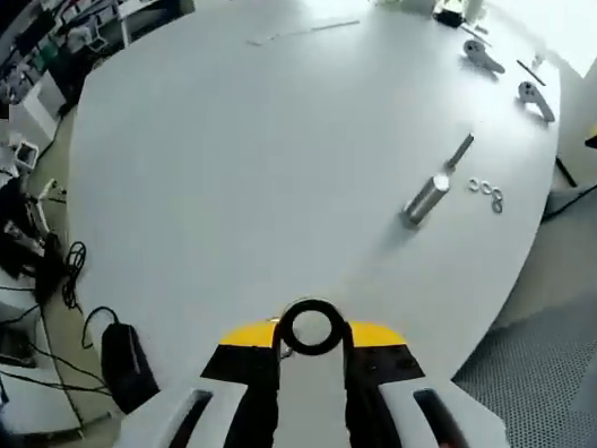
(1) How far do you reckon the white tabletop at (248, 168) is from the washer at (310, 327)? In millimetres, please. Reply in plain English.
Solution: Somewhere around 175 mm.
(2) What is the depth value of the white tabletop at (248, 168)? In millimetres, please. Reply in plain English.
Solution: Maybe 255 mm.
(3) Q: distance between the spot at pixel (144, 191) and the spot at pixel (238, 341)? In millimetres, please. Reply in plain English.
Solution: I get 252 mm.
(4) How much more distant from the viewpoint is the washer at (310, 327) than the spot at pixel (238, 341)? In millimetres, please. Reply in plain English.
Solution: The gap is 107 mm.
